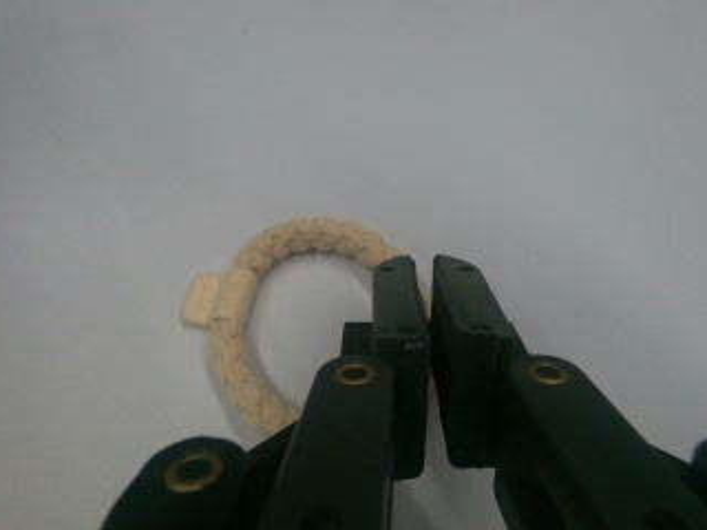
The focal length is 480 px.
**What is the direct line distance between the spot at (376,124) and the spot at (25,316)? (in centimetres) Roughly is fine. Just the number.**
11

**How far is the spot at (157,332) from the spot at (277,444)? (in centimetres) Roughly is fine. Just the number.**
7

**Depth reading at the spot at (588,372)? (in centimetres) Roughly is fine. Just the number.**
11

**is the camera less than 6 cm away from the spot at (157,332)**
No.

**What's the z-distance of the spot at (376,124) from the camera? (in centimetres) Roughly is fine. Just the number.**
16

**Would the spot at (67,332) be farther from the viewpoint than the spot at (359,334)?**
Yes.

